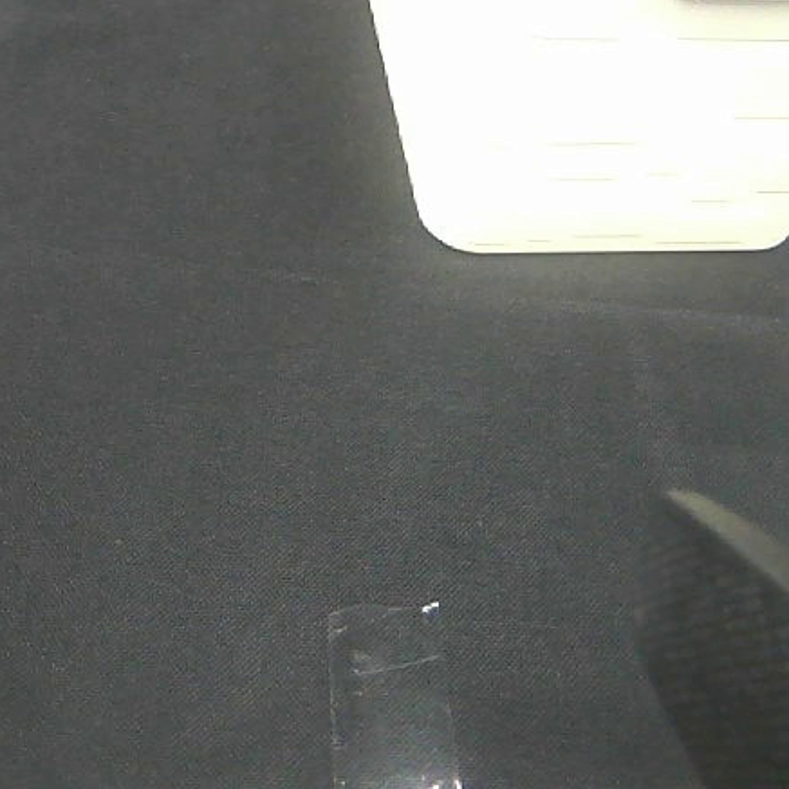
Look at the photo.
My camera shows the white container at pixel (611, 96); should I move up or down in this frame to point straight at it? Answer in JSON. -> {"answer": "up"}
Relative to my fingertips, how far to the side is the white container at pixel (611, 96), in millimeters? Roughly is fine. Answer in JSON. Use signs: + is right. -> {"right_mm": 128}
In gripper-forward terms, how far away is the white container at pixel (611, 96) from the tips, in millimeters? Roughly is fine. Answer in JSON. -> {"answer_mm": 264}
